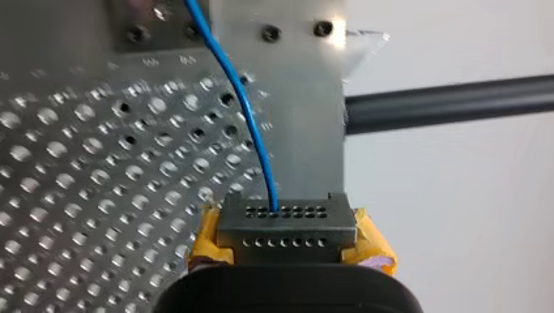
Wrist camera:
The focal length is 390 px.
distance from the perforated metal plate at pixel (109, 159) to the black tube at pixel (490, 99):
267 mm.
